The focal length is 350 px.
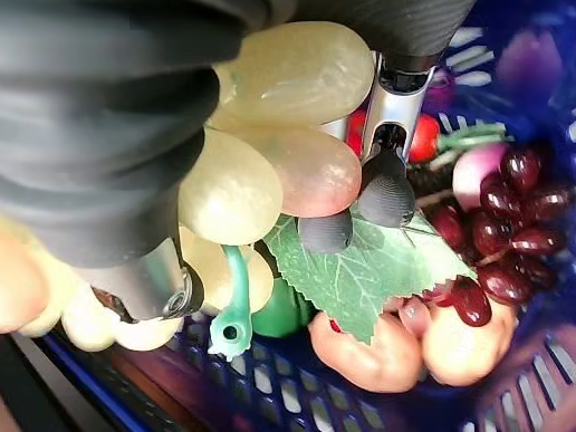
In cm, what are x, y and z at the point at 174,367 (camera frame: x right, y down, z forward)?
(-9.4, 12.6, 28.7)

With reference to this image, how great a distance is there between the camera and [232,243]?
0.281 feet

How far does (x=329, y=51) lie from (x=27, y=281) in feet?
0.334

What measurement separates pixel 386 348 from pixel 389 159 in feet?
0.727

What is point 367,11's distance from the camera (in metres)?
0.085

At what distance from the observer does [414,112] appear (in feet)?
0.394

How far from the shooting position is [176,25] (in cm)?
4.7

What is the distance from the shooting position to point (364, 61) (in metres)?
0.088

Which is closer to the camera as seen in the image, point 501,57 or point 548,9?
point 548,9

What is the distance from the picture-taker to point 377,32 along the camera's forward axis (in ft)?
0.300

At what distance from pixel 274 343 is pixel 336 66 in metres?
0.292

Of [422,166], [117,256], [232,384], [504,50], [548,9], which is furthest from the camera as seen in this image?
[422,166]

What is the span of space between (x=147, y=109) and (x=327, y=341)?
0.290 meters

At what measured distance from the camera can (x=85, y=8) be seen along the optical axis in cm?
4.1

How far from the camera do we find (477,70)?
0.250m

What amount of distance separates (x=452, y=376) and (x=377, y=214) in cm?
22.3

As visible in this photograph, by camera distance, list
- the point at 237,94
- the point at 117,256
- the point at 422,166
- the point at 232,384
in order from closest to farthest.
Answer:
the point at 117,256, the point at 237,94, the point at 232,384, the point at 422,166

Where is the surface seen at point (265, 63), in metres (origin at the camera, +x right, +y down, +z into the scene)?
(-0.005, -0.036, 0.089)

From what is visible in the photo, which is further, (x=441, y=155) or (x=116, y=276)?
(x=441, y=155)

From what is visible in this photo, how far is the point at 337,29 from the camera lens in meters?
0.087

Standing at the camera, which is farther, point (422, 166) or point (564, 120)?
point (422, 166)

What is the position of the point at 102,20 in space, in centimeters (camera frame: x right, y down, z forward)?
(-2.1, -2.2, 4.2)

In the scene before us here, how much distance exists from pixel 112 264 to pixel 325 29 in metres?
0.070
